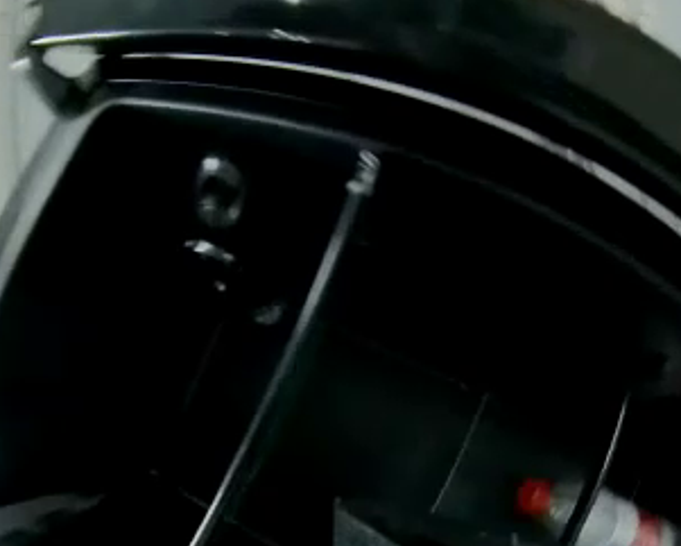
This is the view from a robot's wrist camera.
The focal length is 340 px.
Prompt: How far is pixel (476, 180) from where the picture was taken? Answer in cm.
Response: 14 cm, roughly.

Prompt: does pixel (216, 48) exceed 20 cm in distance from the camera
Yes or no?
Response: no

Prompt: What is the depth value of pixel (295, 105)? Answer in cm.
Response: Roughly 15 cm from the viewpoint.

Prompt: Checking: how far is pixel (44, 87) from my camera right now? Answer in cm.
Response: It's roughly 13 cm from the lens.

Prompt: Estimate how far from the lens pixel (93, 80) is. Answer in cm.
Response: Looks like 15 cm.

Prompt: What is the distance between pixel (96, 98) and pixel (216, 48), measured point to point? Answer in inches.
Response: The distance is about 3 in.

